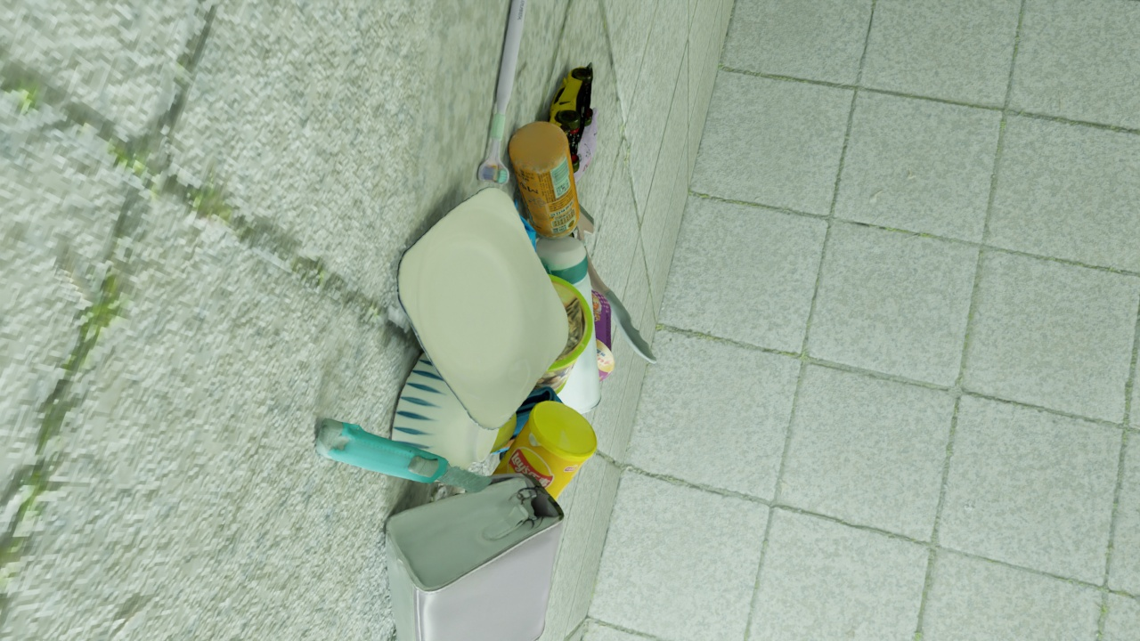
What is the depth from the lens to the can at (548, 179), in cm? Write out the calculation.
Edges: (533, 122), (555, 237)
True span parallel to the image plane ≈ 12.1 cm
Apparent span = √((555 − 533)² + (237 − 122)²) = 117 px
Focal length ≈ 820 px
Distance = focal length × true span ÷ apparent span = 820 × 12.1 ÷ 117 = 84.8 cm
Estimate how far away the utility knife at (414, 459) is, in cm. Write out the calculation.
Edges: (315, 434), (490, 483)
True span parallel to the image plane ≈ 13.6 cm
Apparent span = √((490 − 315)² + (483 − 434)²) = 182 px
Distance = focal length × true span ÷ apparent span = 820 × 13.6 ÷ 182 = 61.3 cm
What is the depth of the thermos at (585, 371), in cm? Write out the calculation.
Edges: (559, 236), (588, 412)
True span parallel to the image plane ≈ 21.0 cm
Apparent span = √((588 − 559)² + (412 − 236)²) = 178 px
Distance = focal length × true span ÷ apparent span = 820 × 21.0 ÷ 178 = 96.7 cm
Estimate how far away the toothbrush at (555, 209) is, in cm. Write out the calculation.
Edges: (572, 182), (539, 234)
True span parallel to the image plane ≈ 7.4 cm
Apparent span = √((572 − 539)² + (234 − 182)²) = 62 px
Distance = focal length × true span ÷ apparent span = 820 × 7.4 ÷ 62 = 97.9 cm
